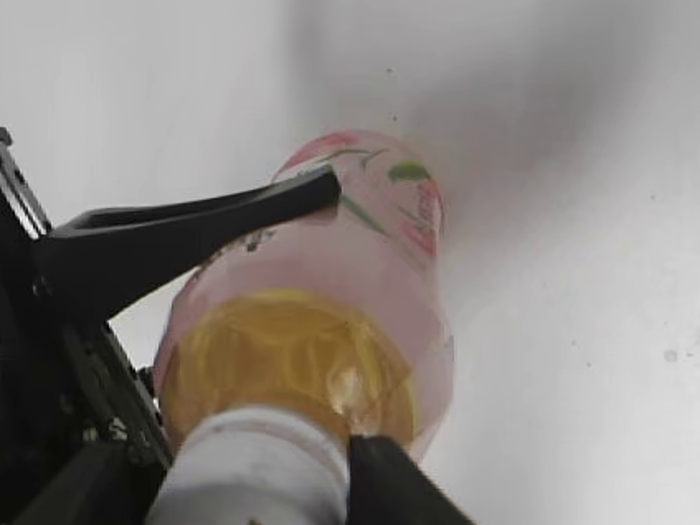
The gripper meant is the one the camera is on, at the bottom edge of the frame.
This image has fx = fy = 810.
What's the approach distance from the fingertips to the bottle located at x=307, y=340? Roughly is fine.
3cm

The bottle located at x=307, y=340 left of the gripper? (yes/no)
No

